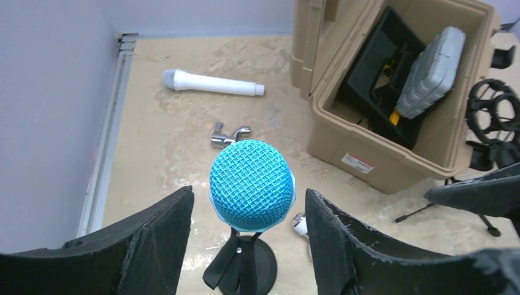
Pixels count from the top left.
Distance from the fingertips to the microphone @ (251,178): 23 millimeters.
